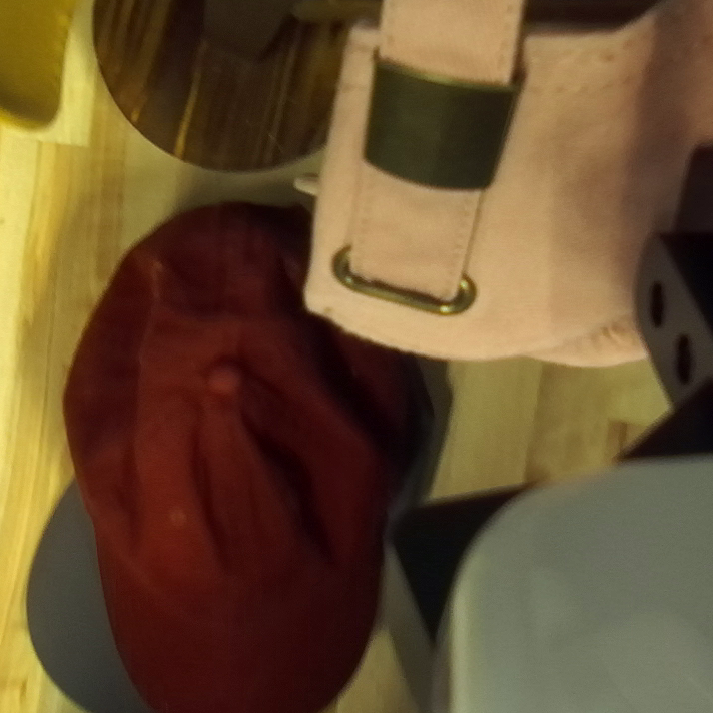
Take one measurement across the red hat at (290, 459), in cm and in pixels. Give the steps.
Real size ≈ 15.9 cm
Endpoints: (85, 503), (408, 434)
Size in pixels = √((408 − 85)² + (503 − 434)²) = 330 px
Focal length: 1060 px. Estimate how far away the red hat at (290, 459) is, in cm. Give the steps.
Depth = focal length × real size ÷ size in pixels = 1060 × 15.9 ÷ 330 = 51.1 cm
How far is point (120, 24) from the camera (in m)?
0.561
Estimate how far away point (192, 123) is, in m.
0.570
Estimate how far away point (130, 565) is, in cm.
50.9
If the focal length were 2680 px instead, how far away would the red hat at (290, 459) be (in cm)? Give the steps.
Depth = focal length × real size ÷ size in pixels = 2680 × 15.9 ÷ 330 = 129.1 cm
